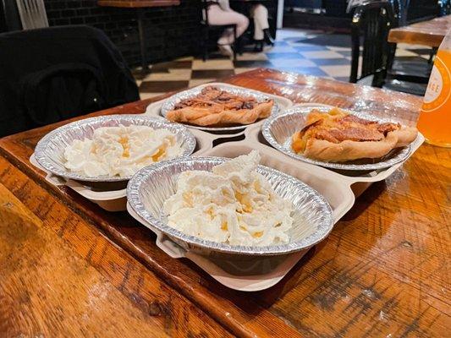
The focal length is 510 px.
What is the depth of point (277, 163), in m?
0.373
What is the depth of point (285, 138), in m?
0.444
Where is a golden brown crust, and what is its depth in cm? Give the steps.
Location: (349, 148)
Edge pixels: (292, 139), (415, 137)
Size in the image = sqrt((415 - 292)**2 + (139 - 137)**2) = 123 px
Actual size ~ 9.1 cm
Distance from the camera = focal length * actual size / size in the image = 510 * 9.1 / 123 = 37.7 cm
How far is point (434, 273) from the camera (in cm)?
29.9
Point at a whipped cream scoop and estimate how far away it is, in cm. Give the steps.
Location: (229, 204)
Edge pixels: (167, 199), (290, 215)
Size in the image = sqrt((290 - 167)**2 + (215 - 199)**2) = 124 px
Actual size ~ 7.5 cm
Distance from the camera = focal length * actual size / size in the image = 510 * 7.5 / 124 = 30.8 cm
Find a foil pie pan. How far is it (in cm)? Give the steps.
Location: (283, 184)
Edge pixels: (127, 193), (332, 225)
Size in the image = sqrt((332 - 127)**2 + (225 - 193)**2) = 207 px
Actual size ~ 12.7 cm
Distance from the camera = focal length * actual size / size in the image = 510 * 12.7 / 207 = 31.3 cm
